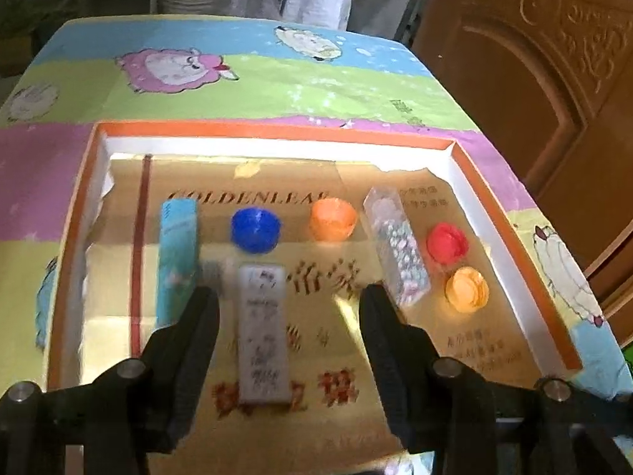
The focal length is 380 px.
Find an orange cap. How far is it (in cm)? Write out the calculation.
Pixel: (332, 218)
Edge pixels: (310, 218), (357, 221)
Span in pixels = sqrt((357 - 310)^2 + (221 - 218)^2) = 47 px
True span ≈ 3.0 cm
Depth = focal length * true span / span in pixels = 380 * 3.0 / 47 = 24.3 cm
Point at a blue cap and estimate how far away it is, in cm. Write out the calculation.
Pixel: (256, 229)
Edge pixels: (230, 230), (280, 230)
Span in pixels = 280 - 230 = 50 px
True span ≈ 2.9 cm
Depth = focal length * true span / span in pixels = 380 * 2.9 / 50 = 22.0 cm
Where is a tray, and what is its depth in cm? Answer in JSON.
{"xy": [514, 264], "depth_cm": 24.7}
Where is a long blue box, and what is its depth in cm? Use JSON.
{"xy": [178, 246], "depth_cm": 20.3}
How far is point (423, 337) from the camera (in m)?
0.09
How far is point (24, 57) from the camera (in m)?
1.31
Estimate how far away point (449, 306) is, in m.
0.23
